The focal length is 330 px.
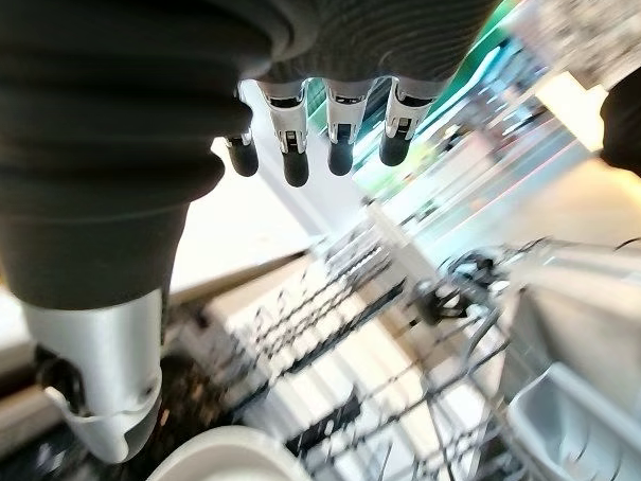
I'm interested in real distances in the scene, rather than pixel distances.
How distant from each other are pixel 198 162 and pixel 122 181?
0.015m

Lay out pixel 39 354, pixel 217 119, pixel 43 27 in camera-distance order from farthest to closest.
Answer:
1. pixel 39 354
2. pixel 217 119
3. pixel 43 27

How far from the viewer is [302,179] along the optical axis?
7.12 inches

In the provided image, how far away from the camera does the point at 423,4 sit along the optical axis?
0.218 ft

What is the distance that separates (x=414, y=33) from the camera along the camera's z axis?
0.237 ft

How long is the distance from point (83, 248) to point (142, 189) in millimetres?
38

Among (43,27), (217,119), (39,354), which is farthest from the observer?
(39,354)

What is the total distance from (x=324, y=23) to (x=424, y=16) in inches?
0.76

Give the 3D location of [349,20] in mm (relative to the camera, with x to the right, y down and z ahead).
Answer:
(5, -43, 68)

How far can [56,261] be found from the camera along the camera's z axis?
0.270ft

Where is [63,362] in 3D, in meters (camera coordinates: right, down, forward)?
(-0.087, 0.042, 0.106)

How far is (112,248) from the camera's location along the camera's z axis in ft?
0.280

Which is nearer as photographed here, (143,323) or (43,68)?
(43,68)

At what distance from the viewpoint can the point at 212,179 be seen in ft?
0.235

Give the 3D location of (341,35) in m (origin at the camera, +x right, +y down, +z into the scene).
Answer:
(0.004, -0.043, 0.072)

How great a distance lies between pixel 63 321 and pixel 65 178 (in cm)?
6.5

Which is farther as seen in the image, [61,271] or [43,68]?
[61,271]

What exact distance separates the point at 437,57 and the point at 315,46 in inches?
1.15

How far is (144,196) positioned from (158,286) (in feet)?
0.185

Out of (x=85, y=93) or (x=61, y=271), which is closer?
(x=85, y=93)

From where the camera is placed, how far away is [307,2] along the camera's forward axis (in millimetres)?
63

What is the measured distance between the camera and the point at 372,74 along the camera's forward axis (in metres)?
0.092

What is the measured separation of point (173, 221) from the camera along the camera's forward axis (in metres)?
0.078
